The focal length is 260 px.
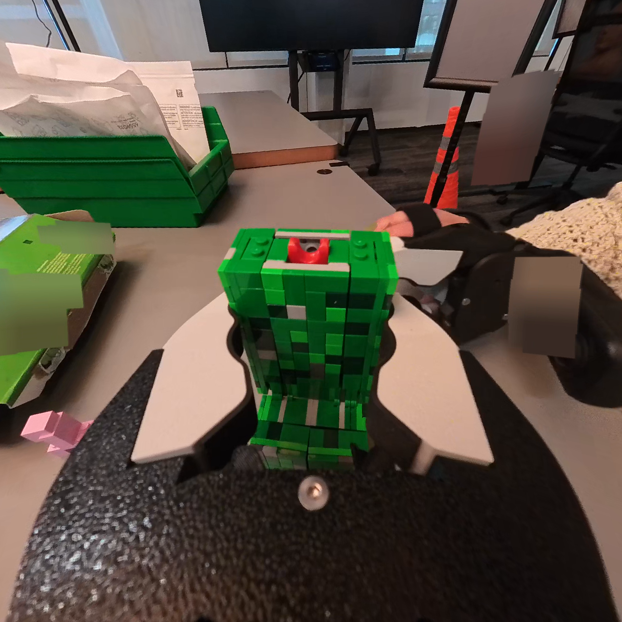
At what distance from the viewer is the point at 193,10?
2640 millimetres

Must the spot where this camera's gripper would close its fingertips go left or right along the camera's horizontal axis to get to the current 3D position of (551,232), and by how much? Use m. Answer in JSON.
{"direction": "right", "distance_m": 0.225}

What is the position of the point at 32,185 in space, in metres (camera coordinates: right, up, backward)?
(-0.399, 0.179, -0.374)

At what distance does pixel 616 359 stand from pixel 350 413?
12.6 centimetres

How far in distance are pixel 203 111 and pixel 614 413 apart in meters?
0.665

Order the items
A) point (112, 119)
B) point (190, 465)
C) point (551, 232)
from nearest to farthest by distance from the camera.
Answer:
1. point (190, 465)
2. point (551, 232)
3. point (112, 119)

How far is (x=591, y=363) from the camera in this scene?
0.128 metres

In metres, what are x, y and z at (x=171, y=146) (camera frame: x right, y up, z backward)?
(-0.187, 0.221, -0.349)

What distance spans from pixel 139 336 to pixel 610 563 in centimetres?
37.5

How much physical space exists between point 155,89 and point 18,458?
54.1cm

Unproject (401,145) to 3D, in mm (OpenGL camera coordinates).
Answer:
(1176, 2152, -3389)

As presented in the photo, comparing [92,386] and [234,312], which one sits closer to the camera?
[234,312]

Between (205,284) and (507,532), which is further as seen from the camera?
(205,284)

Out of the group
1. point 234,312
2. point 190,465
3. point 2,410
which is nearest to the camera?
point 190,465

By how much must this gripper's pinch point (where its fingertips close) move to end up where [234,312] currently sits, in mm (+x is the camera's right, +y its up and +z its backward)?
(-34, -10, 31)

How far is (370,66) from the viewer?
3240mm

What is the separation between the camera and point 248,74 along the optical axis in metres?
3.044

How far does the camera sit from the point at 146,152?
0.333 meters

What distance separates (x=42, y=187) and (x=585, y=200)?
0.669m

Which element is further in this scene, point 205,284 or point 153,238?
point 153,238

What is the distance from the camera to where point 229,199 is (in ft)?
1.631

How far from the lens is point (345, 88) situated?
302.2 centimetres

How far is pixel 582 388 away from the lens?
13.2 cm

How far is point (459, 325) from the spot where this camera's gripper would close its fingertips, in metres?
0.130

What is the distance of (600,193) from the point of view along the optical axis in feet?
7.066

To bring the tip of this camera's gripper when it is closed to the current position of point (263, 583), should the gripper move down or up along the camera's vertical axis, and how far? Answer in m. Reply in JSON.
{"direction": "down", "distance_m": 0.050}

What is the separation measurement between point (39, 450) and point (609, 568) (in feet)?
1.191
